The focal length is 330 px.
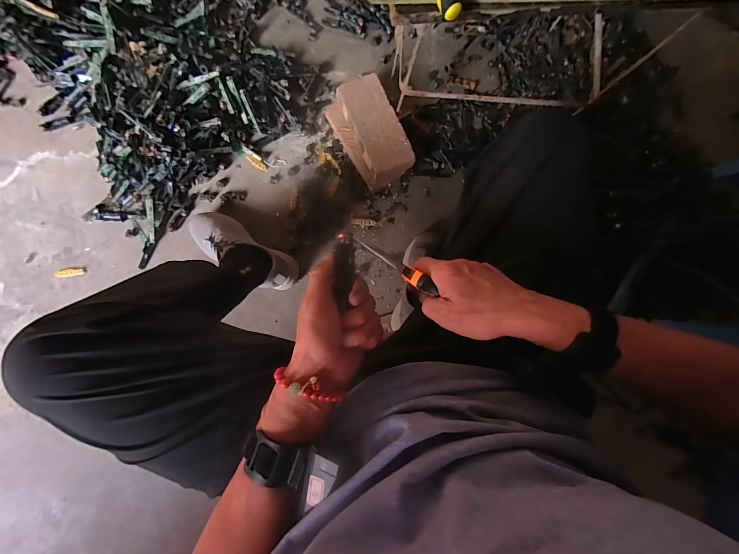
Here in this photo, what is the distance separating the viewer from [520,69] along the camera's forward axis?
826mm

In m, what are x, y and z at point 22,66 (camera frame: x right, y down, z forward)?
(-0.749, -0.456, 0.711)

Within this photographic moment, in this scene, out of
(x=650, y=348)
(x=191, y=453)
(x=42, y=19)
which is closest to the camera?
(x=650, y=348)

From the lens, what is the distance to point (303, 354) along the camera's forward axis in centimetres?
27.7

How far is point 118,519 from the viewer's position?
702 mm

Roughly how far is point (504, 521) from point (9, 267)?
3.339 feet

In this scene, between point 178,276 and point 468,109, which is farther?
point 468,109

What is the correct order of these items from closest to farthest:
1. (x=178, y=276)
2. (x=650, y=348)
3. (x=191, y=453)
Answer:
(x=650, y=348), (x=191, y=453), (x=178, y=276)

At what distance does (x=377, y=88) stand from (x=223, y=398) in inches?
26.87

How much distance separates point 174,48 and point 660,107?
1.14 meters

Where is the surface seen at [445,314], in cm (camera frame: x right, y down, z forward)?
(7.1, 3.5, 30.9)

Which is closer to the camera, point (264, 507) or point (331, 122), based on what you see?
point (264, 507)

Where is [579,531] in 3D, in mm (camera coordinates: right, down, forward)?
(119, 144, 187)

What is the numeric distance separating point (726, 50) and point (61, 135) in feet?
5.22

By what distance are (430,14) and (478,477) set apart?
0.49 metres

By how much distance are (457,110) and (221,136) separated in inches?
22.43

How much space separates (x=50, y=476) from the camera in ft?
2.27

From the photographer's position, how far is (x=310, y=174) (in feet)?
2.59

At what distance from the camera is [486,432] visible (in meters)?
0.26

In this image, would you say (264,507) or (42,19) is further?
(42,19)

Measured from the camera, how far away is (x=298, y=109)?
2.568 feet

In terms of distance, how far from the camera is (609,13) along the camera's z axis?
2.628ft

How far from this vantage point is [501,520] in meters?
0.20
